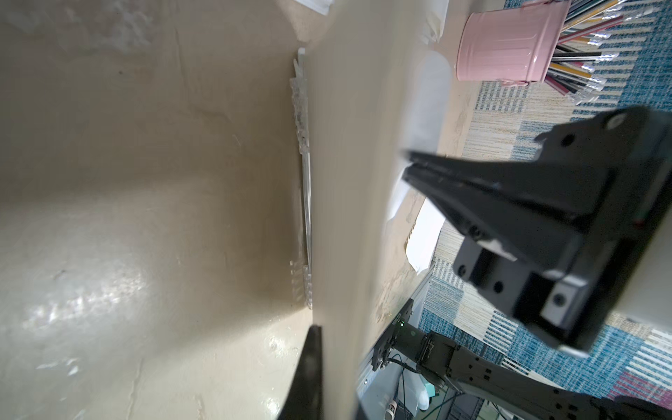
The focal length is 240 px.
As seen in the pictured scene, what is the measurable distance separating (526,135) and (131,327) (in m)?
0.799

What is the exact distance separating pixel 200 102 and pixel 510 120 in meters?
0.745

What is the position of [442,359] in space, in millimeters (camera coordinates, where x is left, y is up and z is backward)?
(-237, -295, -474)

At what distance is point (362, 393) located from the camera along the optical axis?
49.6cm

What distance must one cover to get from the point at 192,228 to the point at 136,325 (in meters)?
0.050

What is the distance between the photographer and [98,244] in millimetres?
96

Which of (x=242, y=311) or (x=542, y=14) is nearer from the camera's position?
(x=242, y=311)

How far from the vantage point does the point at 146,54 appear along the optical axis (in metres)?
0.091

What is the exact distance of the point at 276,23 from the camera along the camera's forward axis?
0.127 metres

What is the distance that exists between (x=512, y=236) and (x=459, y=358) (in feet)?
1.533

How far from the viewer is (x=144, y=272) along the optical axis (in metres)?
0.112

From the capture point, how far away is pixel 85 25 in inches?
3.07

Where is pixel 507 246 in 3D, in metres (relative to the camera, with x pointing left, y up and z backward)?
(-0.087, -0.019, -0.112)

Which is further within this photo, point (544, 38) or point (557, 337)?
point (544, 38)

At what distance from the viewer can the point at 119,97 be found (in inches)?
3.50

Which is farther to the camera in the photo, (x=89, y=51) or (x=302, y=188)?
(x=302, y=188)

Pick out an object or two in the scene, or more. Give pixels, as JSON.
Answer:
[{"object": "raised page", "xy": [345, 182]}]

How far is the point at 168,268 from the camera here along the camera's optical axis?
0.394 feet
